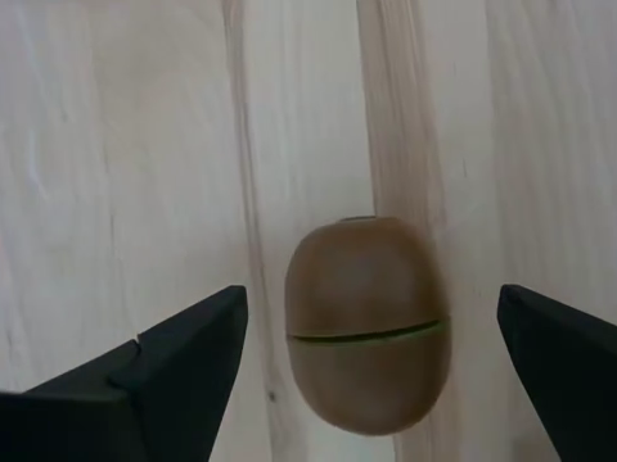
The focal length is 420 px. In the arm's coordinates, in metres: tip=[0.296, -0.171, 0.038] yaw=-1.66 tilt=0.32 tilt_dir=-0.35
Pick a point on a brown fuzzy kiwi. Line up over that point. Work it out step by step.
Brown fuzzy kiwi: at (366, 336)
Going straight down, the gripper lands at: (372, 301)
Error right in the picture: about -0.002 m
Error up in the picture: about -0.010 m
Picture right, in the arm's axes = (cos(yaw), sin(yaw)) = (cos(-1.66), sin(-1.66)) = (-0.089, -0.996)
Picture up, in the arm's axes = (-sin(yaw), cos(yaw)) = (0.996, -0.089)
Move = error right * picture right + error up * picture up = -0.002 * (-0.089, -0.996) + (-0.010) * (0.996, -0.089) = (-0.010, 0.003) m
Target = tip + move = (0.296, -0.171) + (-0.010, 0.003) = (0.286, -0.168) m
Distance to move = sqrt((-0.010)^2 + 0.003^2) = 0.010 m
Lined up before the move (within 0.02 m)? 0.010 < 0.02, so yes
